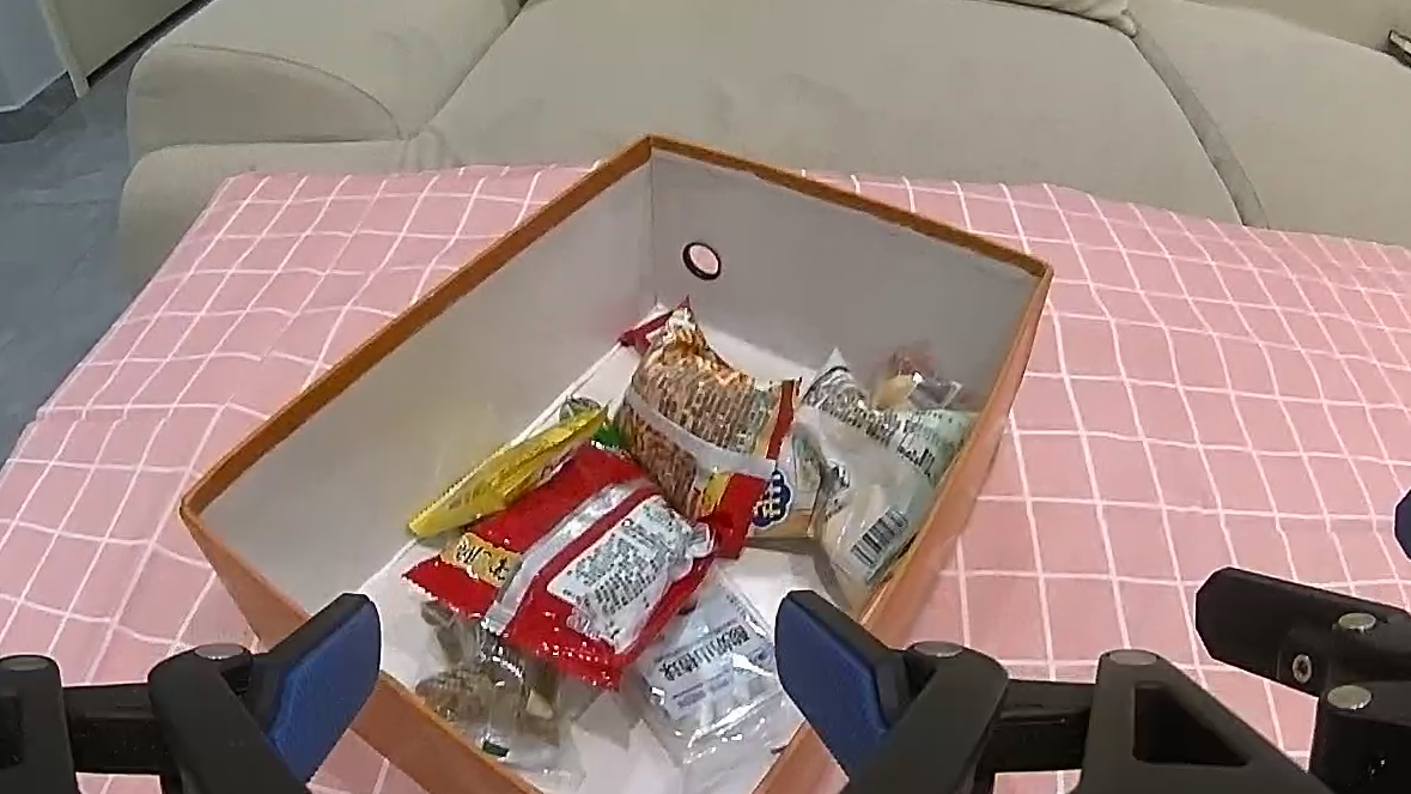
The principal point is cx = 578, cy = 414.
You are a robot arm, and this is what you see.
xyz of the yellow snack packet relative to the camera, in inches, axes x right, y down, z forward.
(-0.9, 1.1, 14.1)
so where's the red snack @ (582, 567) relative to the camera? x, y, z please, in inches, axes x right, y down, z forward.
(0.1, 2.4, 12.3)
